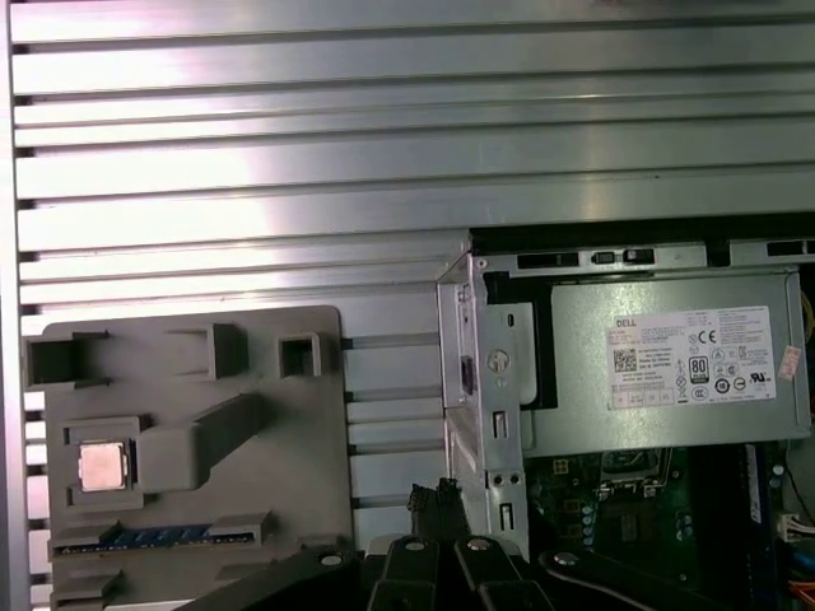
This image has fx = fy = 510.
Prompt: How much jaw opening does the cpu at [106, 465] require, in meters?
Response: Maybe 0.032 meters.

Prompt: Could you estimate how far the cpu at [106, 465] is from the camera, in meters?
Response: Somewhere near 0.352 meters.

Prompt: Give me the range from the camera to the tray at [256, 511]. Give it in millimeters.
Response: That's 367 millimeters.

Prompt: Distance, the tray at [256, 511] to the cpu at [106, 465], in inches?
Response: Around 4.3 inches, point to point.

